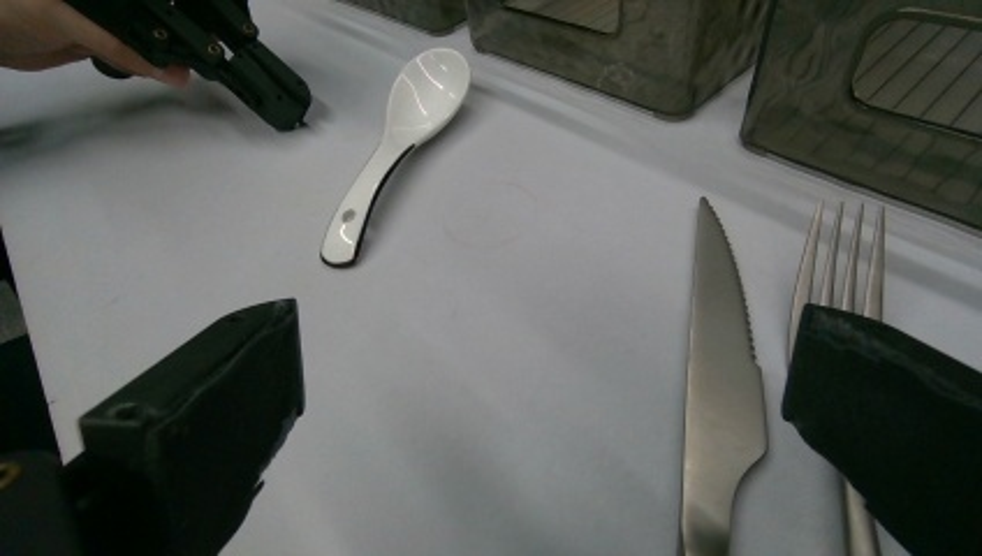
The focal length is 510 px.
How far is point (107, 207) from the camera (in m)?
0.26
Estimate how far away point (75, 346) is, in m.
0.20
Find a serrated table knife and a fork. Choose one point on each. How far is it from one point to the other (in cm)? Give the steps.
Serrated table knife: at (723, 385), depth ≈ 14.3 cm
Fork: at (860, 527), depth ≈ 11.5 cm
Offset across the image ≈ 3.3 cm
Depth offset = 14.3 − 11.5 = 2.8 cm
Distance = √(offset across the image² + depth offset²) = √(3.3² + 2.8²) = 4.3 cm
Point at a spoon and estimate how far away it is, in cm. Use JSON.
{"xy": [431, 84], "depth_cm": 25.4}
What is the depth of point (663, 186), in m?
0.20
